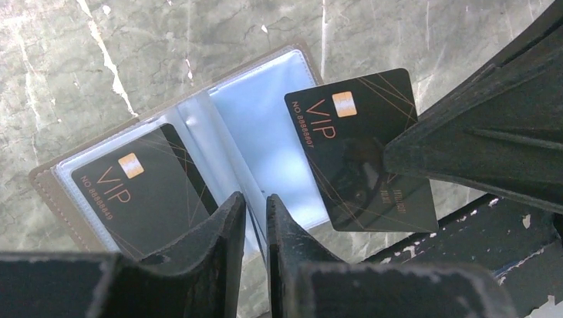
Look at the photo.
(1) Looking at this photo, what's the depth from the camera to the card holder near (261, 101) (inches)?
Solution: 7.3
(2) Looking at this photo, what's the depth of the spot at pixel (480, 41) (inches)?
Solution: 9.4
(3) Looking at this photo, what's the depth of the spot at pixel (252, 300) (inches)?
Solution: 8.1
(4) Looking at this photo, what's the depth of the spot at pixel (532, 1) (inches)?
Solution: 9.9
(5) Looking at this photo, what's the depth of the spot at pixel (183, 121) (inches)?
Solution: 7.0
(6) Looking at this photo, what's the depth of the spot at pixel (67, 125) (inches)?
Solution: 6.4
